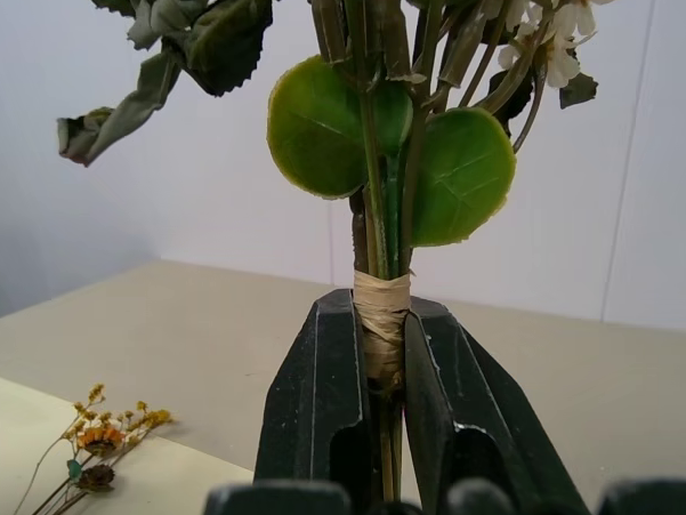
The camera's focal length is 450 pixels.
In terms of distance to the camera, which is greater: pixel x=632, y=241 or pixel x=329, y=158? Format: JSON
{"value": "pixel x=632, y=241"}
How big is the depth gap between pixel x=626, y=120 and the taped stem at pixel x=380, y=321, in metres? Format: JSON
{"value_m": 0.43}
Answer this for the image: pixel x=669, y=86 closer to the camera than pixel x=175, y=26? Format: JSON
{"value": false}
What is the distance between the taped stem at pixel x=380, y=321 and pixel x=300, y=87, measured point to point, in metres? Format: JSON
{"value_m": 0.04}
